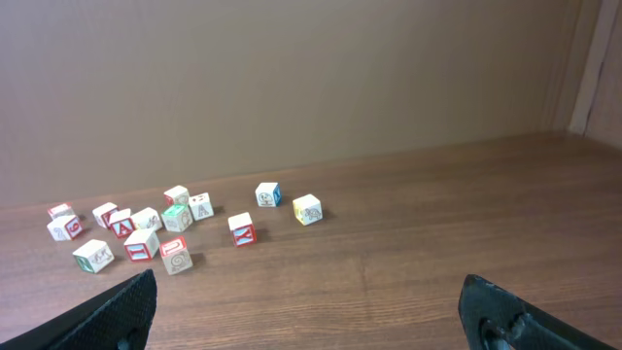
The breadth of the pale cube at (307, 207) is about 4 cm.
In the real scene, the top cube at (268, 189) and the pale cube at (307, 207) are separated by 9 cm, point to point.
